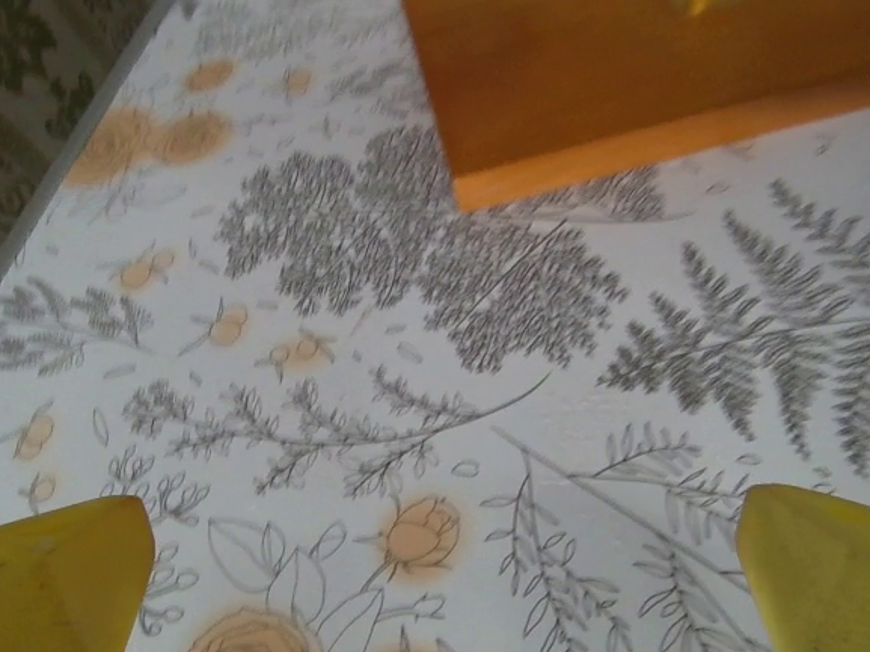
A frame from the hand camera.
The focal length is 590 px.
Measured from the fingertips, the orange wooden block at pixel (653, 62) is 17.0 centimetres away.
